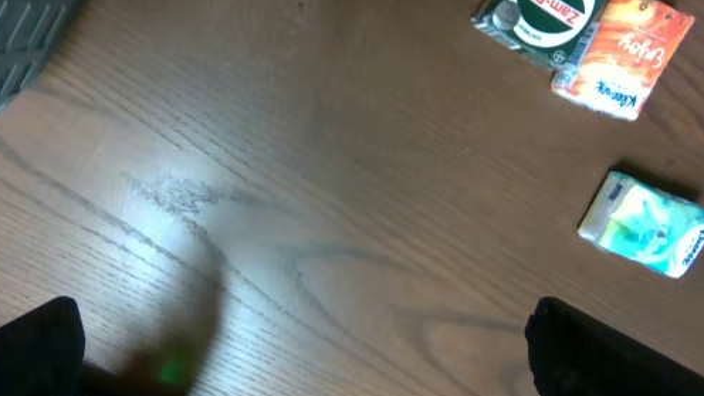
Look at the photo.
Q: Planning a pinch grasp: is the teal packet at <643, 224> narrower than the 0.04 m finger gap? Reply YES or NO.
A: NO
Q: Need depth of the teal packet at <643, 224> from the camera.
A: roughly 0.318 m
